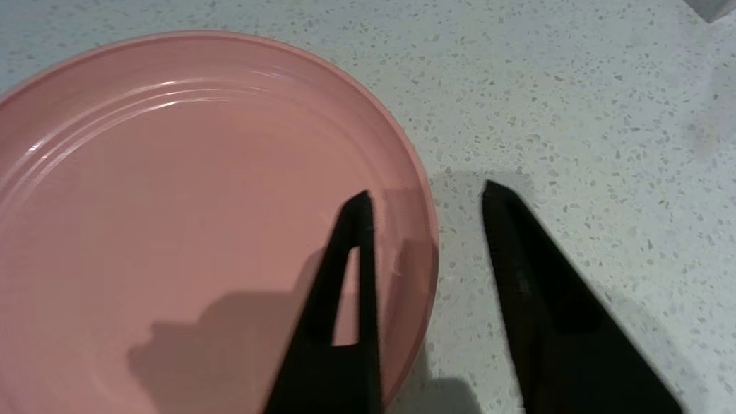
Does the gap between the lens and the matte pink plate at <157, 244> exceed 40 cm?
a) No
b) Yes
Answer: a
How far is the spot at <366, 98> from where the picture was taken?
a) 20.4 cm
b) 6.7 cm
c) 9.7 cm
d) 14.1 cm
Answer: a
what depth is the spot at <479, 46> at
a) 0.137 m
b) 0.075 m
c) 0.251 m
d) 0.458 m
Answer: c
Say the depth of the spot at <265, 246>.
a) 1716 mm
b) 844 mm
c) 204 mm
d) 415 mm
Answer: c
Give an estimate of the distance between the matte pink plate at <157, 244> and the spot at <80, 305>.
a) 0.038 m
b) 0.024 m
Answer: a
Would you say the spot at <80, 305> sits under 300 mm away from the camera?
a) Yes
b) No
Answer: a
